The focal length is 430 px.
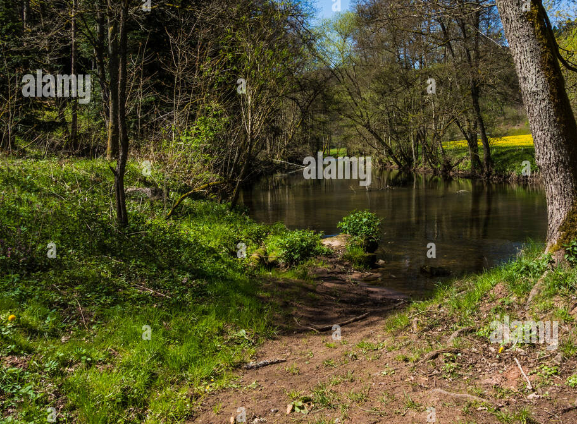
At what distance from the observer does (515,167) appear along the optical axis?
27.2 metres

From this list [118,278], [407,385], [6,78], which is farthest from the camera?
[6,78]

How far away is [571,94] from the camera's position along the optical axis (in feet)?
58.0

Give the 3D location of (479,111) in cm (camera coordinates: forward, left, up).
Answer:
(2543, -1179, 622)

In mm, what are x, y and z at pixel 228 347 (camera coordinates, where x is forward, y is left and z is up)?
(5691, 737, -1726)

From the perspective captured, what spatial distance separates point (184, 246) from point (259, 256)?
5.81ft

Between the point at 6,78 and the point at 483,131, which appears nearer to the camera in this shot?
the point at 6,78

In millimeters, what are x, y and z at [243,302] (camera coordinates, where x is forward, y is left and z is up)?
(6969, 673, -1424)

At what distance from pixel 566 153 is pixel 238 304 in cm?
503

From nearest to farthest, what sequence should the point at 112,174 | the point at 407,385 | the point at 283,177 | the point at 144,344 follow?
the point at 407,385, the point at 144,344, the point at 112,174, the point at 283,177

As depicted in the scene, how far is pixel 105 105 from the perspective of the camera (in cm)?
1556

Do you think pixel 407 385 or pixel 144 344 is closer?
pixel 407 385

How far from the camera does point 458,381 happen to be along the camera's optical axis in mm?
3867

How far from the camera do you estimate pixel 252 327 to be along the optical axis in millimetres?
6373

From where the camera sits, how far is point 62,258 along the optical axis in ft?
22.8

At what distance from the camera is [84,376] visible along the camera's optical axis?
14.5 feet

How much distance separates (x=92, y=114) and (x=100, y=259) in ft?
48.4

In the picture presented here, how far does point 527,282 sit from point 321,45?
15.2 m

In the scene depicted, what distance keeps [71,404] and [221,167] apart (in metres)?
11.1

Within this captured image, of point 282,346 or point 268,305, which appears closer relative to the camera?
point 282,346

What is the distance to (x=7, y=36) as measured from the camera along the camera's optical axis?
13.6 m

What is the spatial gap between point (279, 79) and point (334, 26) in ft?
82.0

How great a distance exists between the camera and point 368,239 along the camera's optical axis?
12.1 metres
